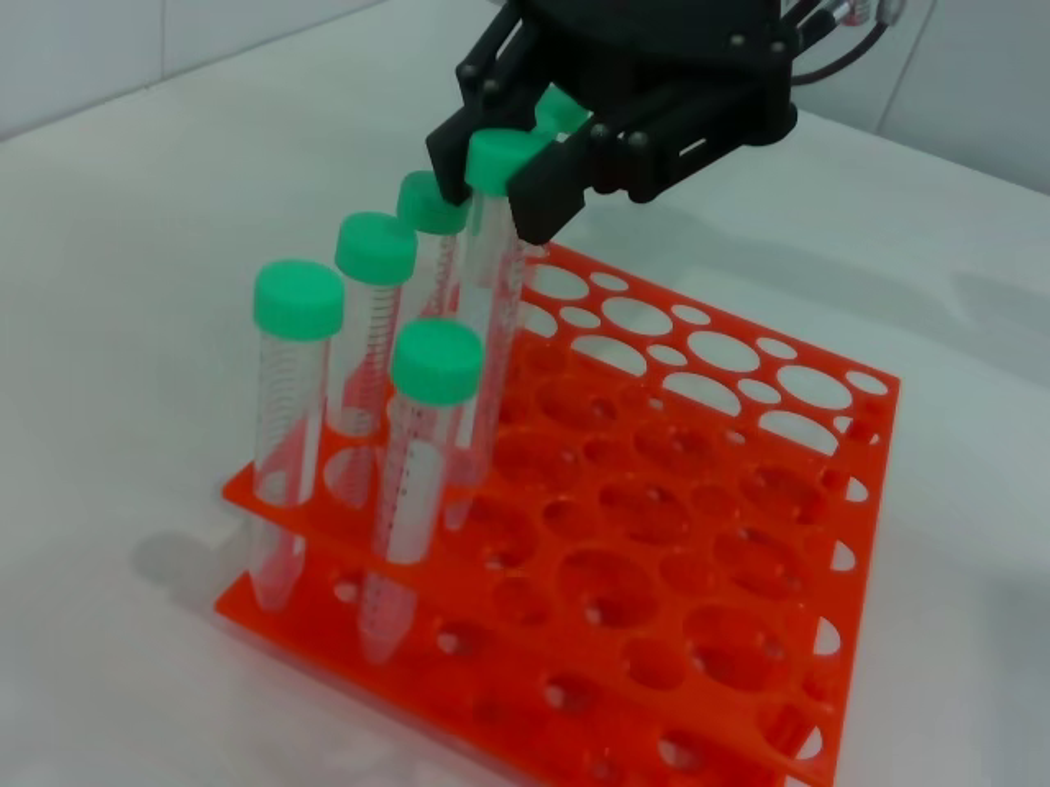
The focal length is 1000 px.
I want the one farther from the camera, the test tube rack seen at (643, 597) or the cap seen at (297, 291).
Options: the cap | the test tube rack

the test tube rack

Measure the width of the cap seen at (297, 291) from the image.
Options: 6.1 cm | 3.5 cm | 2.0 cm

2.0 cm

